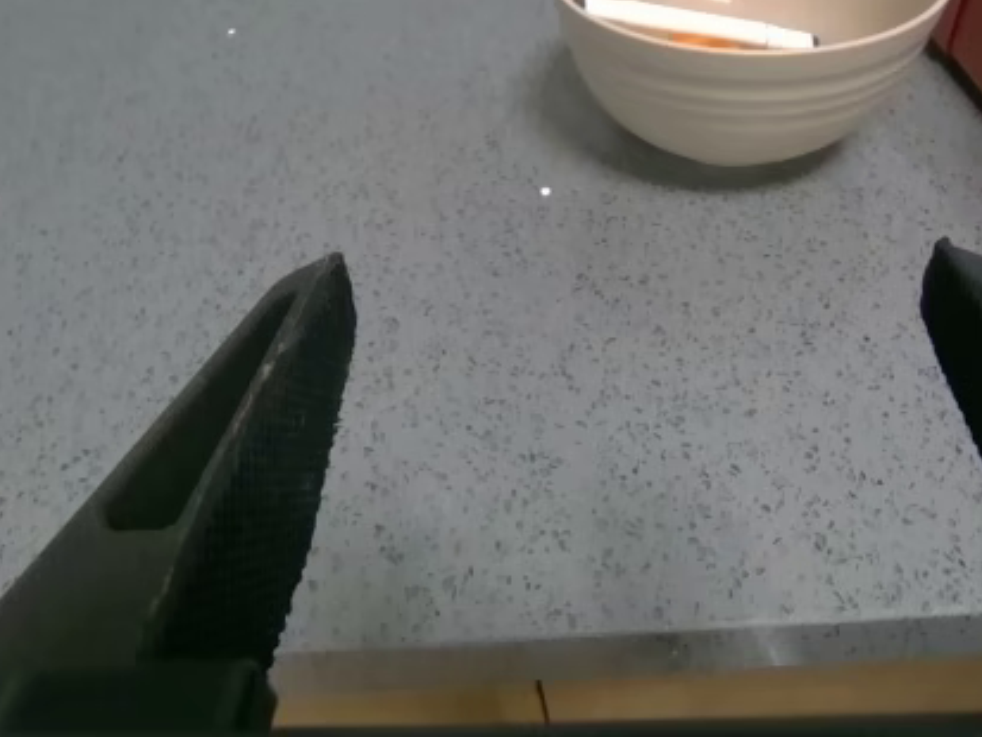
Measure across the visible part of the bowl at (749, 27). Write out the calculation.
Real span ~ 16.5 cm
Edges: (562, 27), (933, 27)
Apparent span = 933 - 562 = 371 px
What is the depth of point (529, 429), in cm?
30.7
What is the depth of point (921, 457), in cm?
29.1
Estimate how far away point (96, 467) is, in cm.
30.2
